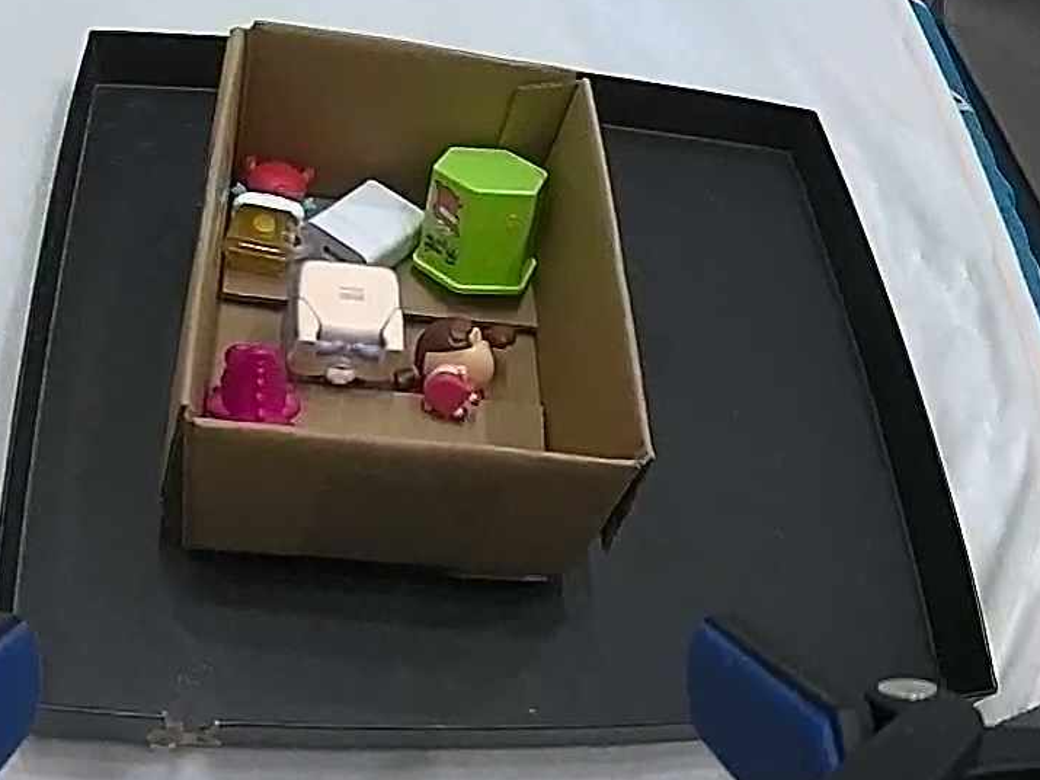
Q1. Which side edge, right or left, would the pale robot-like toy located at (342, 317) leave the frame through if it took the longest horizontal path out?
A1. right

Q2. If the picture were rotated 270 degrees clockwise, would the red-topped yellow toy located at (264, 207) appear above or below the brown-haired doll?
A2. below

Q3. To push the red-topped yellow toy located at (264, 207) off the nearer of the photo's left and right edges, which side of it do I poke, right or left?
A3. right

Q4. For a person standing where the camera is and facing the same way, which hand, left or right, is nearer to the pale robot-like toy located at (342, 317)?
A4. left

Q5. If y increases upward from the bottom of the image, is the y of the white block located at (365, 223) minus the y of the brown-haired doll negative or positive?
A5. positive

